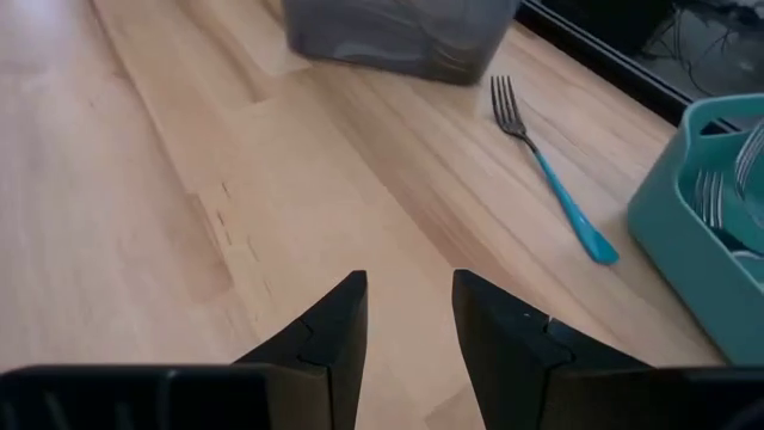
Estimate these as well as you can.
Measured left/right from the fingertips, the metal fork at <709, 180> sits 22.4 cm to the right.
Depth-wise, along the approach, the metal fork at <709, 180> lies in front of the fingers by 16.9 cm.
